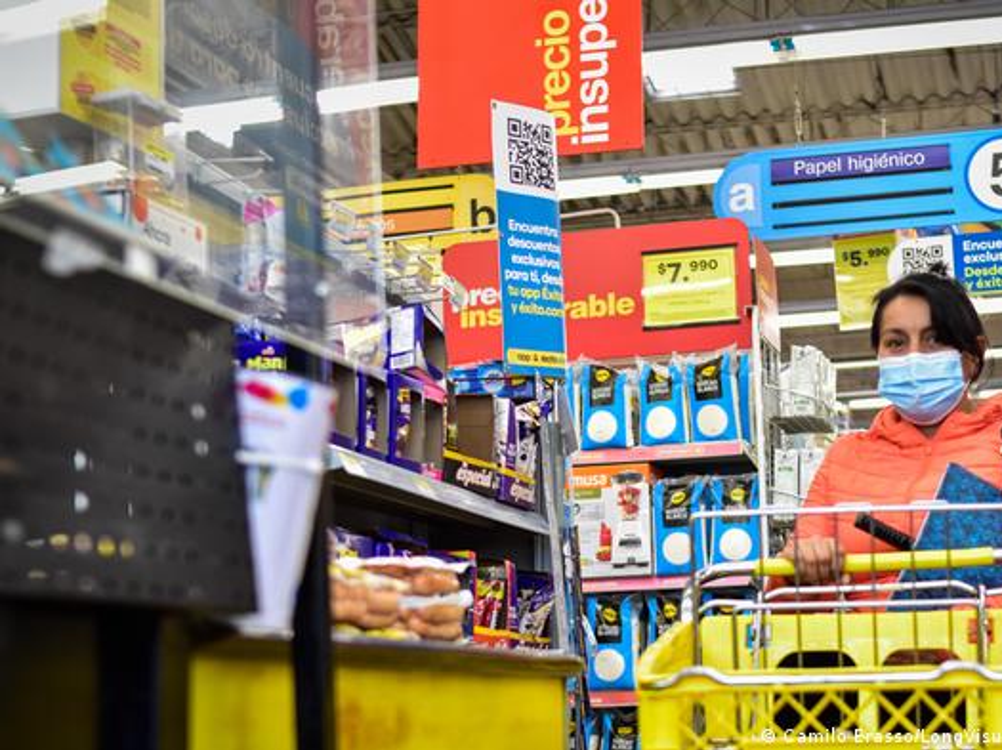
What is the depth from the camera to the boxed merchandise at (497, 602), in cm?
524.2
